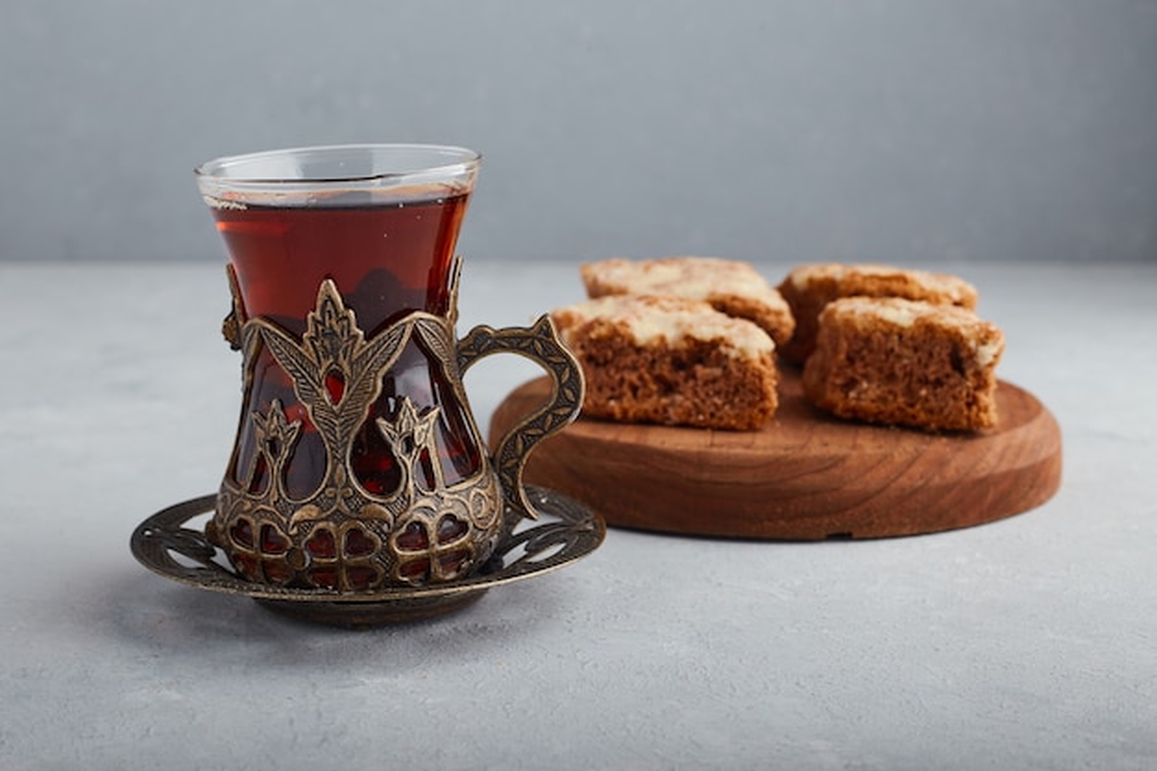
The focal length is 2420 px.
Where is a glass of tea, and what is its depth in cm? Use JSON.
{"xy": [365, 374], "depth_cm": 54.9}
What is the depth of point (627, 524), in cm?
66.5
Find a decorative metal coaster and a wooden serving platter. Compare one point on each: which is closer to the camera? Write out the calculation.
Decorative metal coaster: pixel (385, 605), depth ≈ 56.1 cm
Wooden serving platter: pixel (795, 468), depth ≈ 65.6 cm
Depths: 56.1 < 65.6
Closer to the camera: decorative metal coaster
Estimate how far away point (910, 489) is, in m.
0.657
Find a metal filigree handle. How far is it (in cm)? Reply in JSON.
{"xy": [540, 418], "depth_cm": 57.0}
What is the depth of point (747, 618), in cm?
59.0
